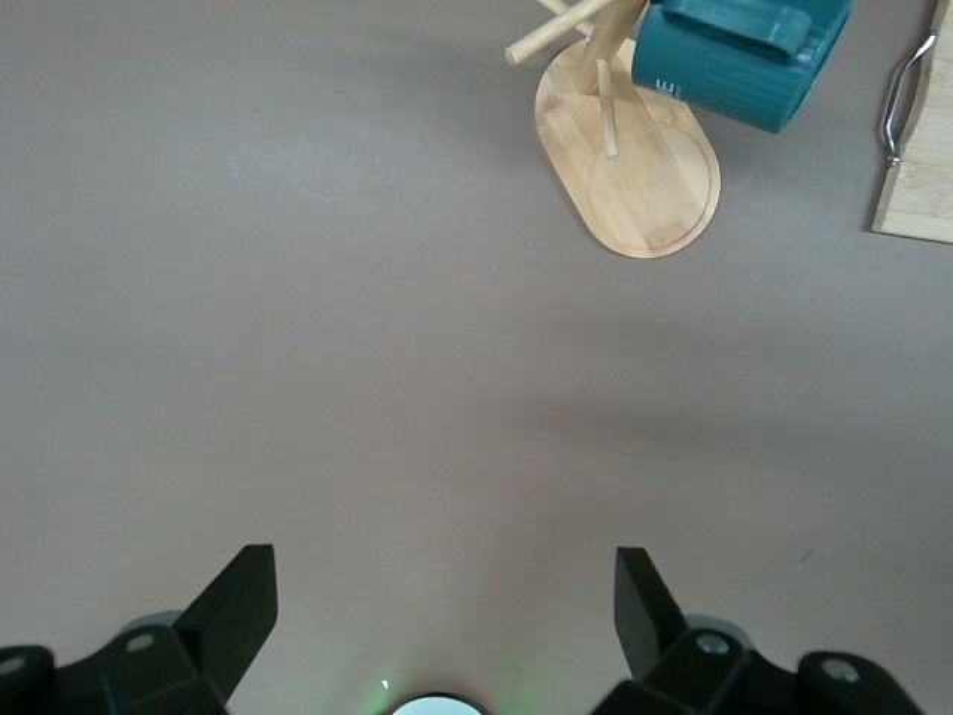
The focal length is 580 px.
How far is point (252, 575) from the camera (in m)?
0.14
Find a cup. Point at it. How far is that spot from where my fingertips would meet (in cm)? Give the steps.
Where the fingertips would meet: pixel (445, 582), depth ≈ 16.4 cm
Cup: pixel (736, 57), depth ≈ 31.8 cm
Ahead = object depth − fingertip depth = 31.8 − 16.4 = 15.4 cm
Right of the fingertips ≈ 15.2 cm
Down from the fingertips ≈ -23.3 cm
Straight-line distance = √(ahead² + right² + down²) = √(15.4² + 15.2² + (-23.3)²) = 31.8 cm
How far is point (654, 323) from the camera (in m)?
0.60
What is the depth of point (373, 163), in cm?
57.6
